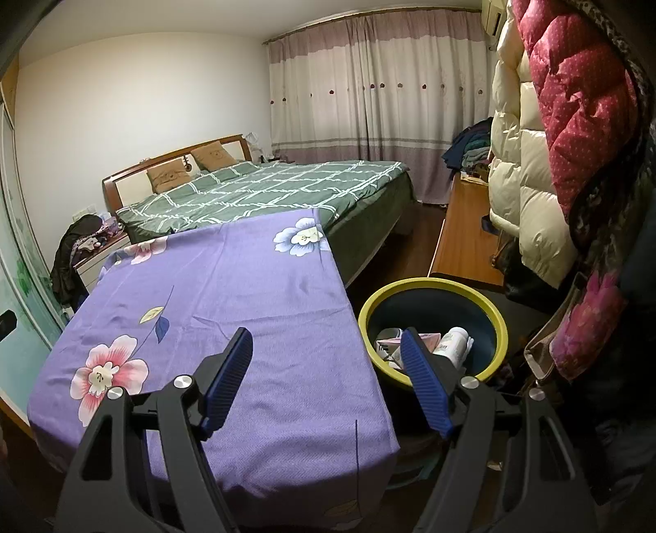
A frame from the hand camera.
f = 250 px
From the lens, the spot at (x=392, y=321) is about 43.8 cm away.
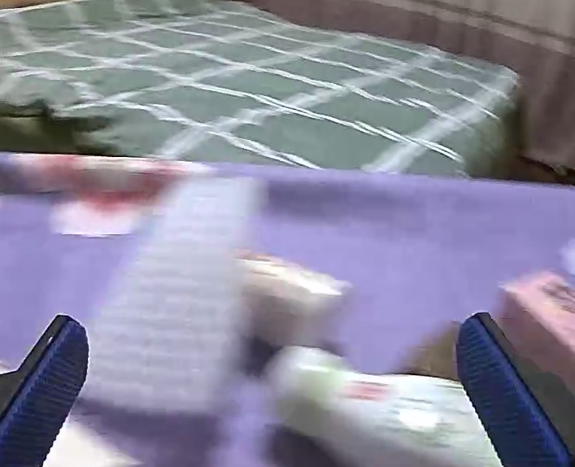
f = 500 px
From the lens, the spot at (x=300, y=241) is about 37.3 cm away.
